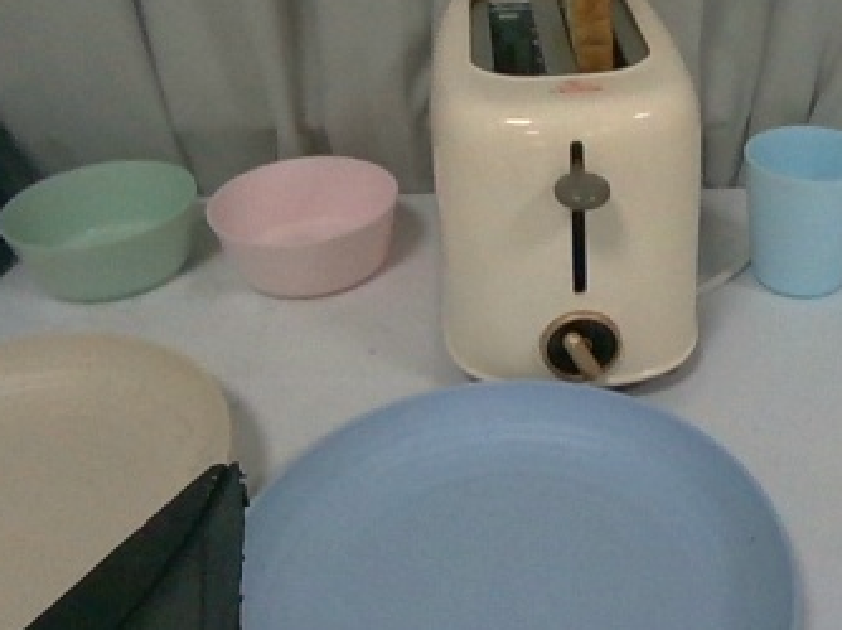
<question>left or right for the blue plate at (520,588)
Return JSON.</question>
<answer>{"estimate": "left"}</answer>
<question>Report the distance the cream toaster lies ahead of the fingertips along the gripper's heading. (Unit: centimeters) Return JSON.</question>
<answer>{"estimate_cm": 33.2}</answer>
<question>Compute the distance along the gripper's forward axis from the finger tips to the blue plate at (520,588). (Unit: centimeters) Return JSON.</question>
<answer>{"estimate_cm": 21.1}</answer>
